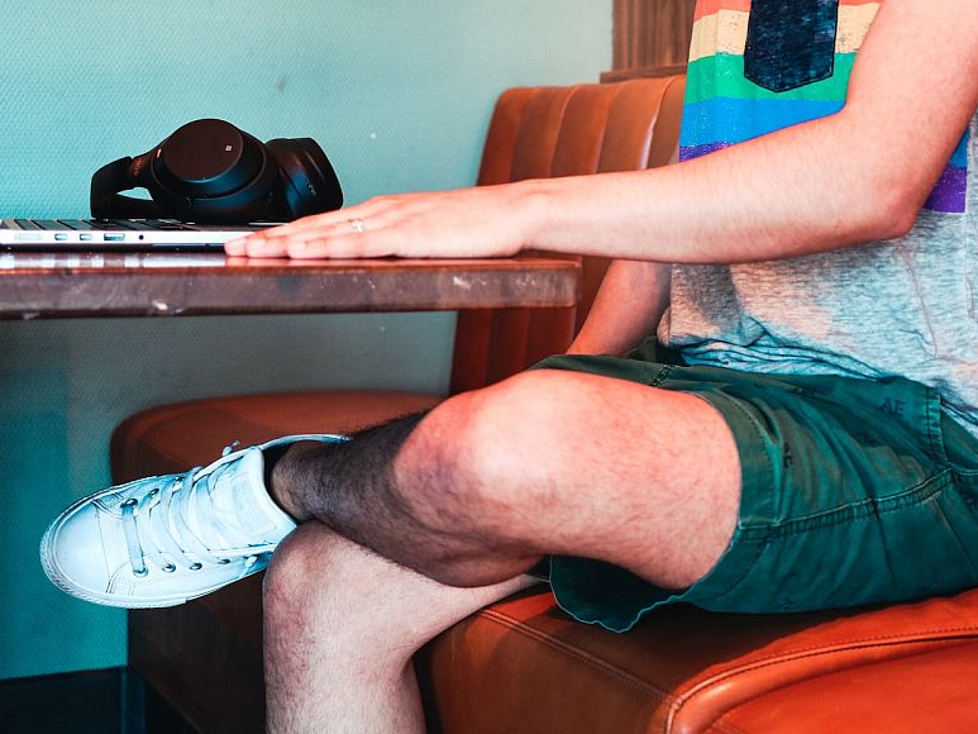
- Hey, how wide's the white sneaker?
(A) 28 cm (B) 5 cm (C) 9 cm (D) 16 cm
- (C) 9 cm
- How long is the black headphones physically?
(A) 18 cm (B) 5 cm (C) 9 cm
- (A) 18 cm
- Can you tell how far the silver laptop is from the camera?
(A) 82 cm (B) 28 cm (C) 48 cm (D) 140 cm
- (D) 140 cm
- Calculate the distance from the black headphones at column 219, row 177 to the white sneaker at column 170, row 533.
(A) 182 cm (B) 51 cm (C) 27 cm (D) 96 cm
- (C) 27 cm
